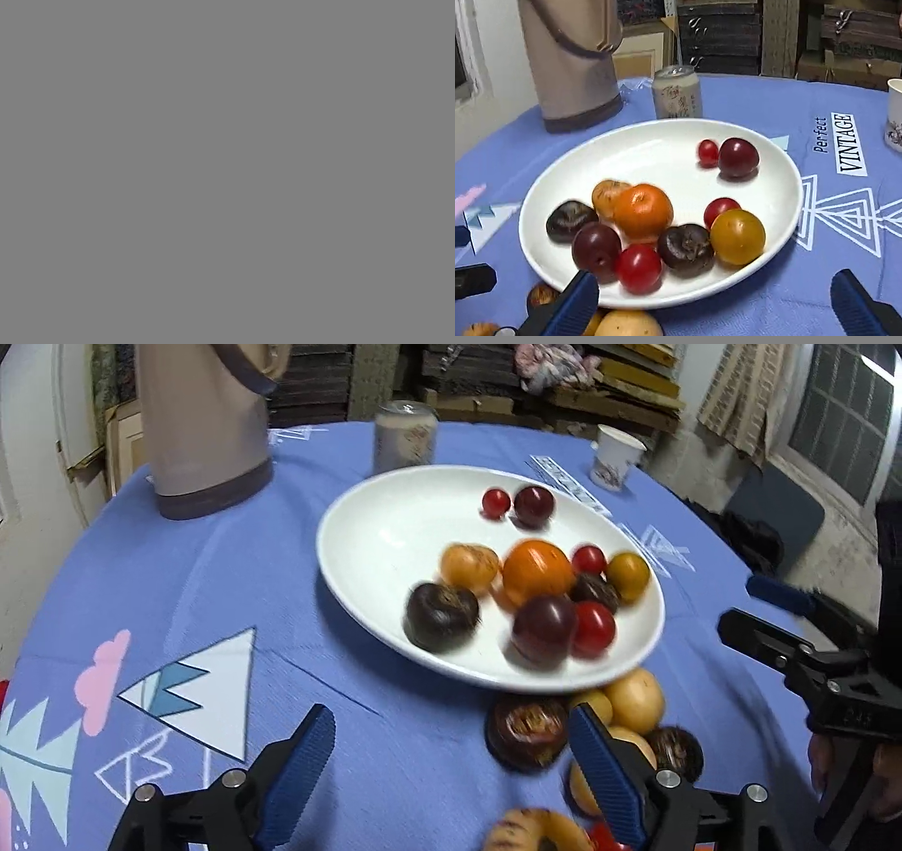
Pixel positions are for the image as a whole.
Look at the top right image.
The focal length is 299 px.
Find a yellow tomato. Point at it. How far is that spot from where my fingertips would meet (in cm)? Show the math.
Where the fingertips would meet: pixel (716, 273), depth ≈ 12.9 cm
Yellow tomato: pixel (737, 236), depth ≈ 19.0 cm
Forward = object depth - fingertip depth = 19.0 - 12.9 = 6.1 cm
Right of the fingertips ≈ 1.4 cm
Down from the fingertips ≈ -0.8 cm
Total distance = √(forward² + right² + down²) = √(6.1² + 1.4² + (-0.8)²) = 6.3 cm
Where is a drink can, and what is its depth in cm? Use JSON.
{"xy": [676, 92], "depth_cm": 35.6}
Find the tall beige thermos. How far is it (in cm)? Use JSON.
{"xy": [572, 36], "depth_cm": 37.3}
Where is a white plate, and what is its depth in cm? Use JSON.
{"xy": [572, 187], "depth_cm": 29.7}
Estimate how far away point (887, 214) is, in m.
0.249
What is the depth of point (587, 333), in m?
0.164
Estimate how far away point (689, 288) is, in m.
0.196
